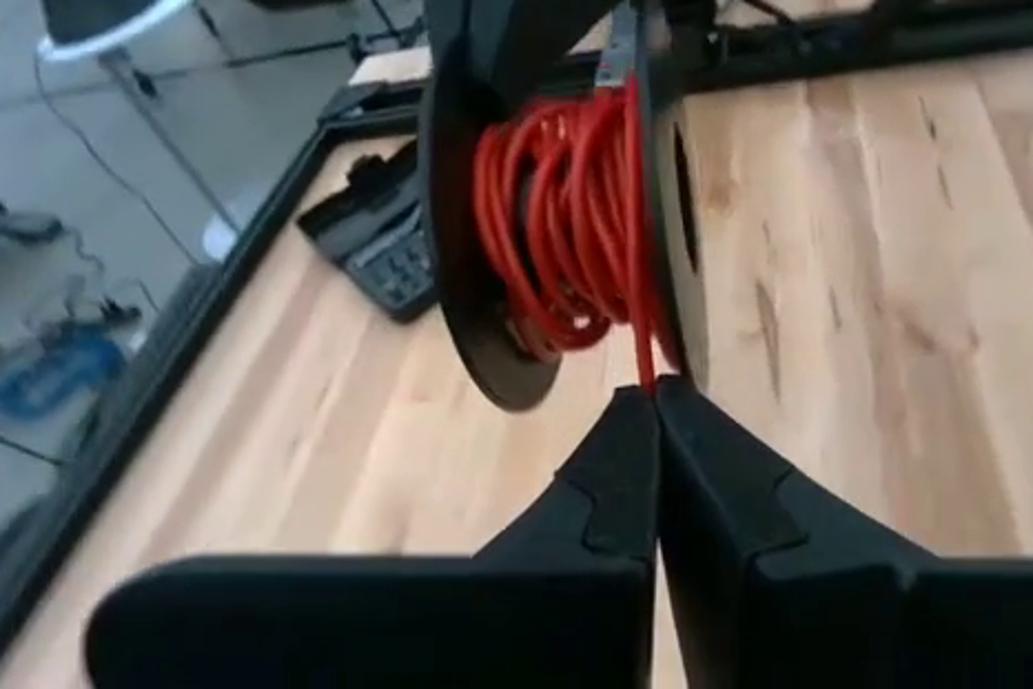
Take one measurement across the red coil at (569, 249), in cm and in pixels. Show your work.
Physical span ≈ 4.2 cm
Edges: (547, 102), (585, 347)
Apparent span = √((585 - 547)² + (347 - 102)²) = 248 px
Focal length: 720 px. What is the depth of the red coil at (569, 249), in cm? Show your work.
Distance = focal length · physical span / apparent span = 720 · 4.2 / 248 = 12.2 cm
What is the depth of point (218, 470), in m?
0.483
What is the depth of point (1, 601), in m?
0.430
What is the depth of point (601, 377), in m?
0.454
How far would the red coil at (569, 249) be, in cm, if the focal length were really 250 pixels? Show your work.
Distance = focal length · physical span / apparent span = 250 · 4.2 / 248 = 4.2 cm
